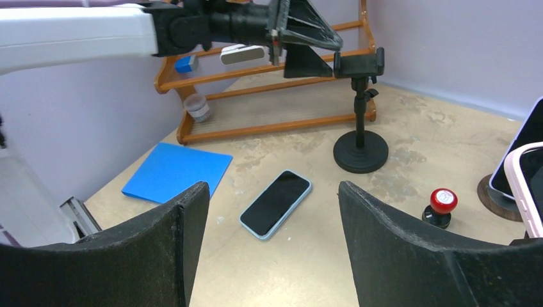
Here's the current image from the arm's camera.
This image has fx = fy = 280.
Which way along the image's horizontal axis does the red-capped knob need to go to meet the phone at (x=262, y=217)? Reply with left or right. left
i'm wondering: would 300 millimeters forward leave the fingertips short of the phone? no
